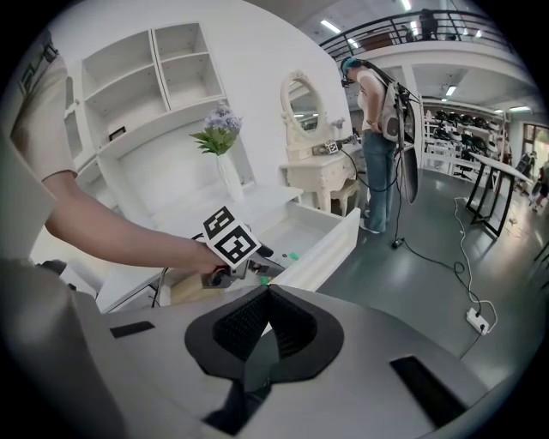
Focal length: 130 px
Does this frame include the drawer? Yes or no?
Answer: Yes
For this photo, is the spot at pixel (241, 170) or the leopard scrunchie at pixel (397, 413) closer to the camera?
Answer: No leopard scrunchie in view, so I can't say.
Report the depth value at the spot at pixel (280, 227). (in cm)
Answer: Approximately 52.2 centimetres.
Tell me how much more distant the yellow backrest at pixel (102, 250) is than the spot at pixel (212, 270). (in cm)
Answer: I'd need a view that shows the yellow backrest, and this one doesn't.
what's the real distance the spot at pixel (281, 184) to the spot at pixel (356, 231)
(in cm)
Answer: They're about 89.7 centimetres apart.
